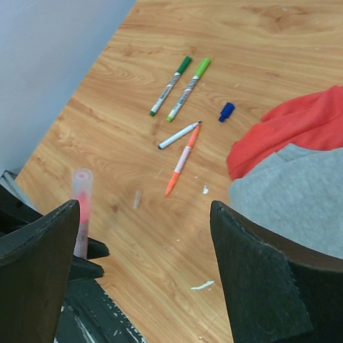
(1) how much further does the gripper need to advance to be level with the orange-ended pen at pixel (181, 161)
I need it in cm. No need to be exact. Leave out the unit.
Solution: 23
(2) how much further does the gripper need to advance to be level with the blue cap at pixel (225, 111)
I need it in cm. No need to be exact. Leave out the unit.
Solution: 28
(3) how much further does the gripper need to advance to be level with the white pen at pixel (178, 134)
I need it in cm. No need to be exact. Leave out the unit.
Solution: 28
(4) What lateral correction lines the TCP up with the white pen at pixel (178, 134)? I need it in cm. No need to be exact. Leave out the unit. Positive means right.
Solution: 6
